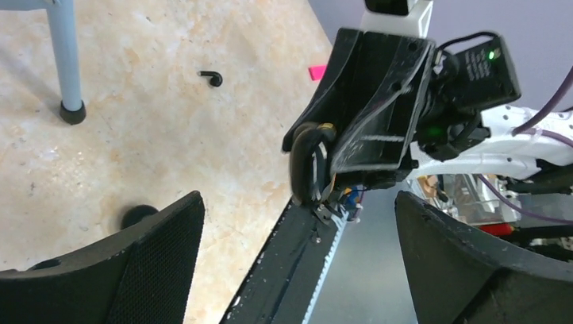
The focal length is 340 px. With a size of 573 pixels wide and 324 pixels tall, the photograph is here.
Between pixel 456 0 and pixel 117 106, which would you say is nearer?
pixel 117 106

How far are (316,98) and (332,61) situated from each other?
3.9cm

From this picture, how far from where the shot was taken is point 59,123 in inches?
12.12

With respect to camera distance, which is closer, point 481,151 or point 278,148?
point 481,151

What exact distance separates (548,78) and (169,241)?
2.600 feet

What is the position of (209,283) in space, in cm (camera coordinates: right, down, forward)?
(-8.6, 13.6, 39.2)

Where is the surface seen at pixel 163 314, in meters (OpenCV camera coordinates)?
(-0.037, 0.046, 0.107)

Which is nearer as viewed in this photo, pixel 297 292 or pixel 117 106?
pixel 117 106

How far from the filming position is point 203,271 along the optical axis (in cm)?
38.8

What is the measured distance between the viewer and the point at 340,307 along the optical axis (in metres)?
0.557

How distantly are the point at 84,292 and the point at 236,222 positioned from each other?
37.6 centimetres

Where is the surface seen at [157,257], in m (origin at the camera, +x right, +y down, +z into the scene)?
(-0.037, 0.027, 0.100)

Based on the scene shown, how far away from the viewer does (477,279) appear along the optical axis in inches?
3.14

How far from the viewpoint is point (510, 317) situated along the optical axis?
0.220 ft

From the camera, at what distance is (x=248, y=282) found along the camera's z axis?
1.417 ft

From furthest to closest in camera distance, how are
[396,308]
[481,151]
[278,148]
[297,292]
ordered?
[396,308]
[278,148]
[297,292]
[481,151]

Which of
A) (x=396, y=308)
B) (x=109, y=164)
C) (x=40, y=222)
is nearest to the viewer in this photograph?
(x=40, y=222)

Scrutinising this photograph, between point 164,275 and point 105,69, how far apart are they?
310 millimetres

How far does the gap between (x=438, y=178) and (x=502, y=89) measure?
0.823 meters

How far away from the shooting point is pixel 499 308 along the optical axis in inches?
2.80

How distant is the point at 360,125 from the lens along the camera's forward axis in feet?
0.772

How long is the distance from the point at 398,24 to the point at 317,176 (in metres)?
0.139

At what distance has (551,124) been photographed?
40.1 cm
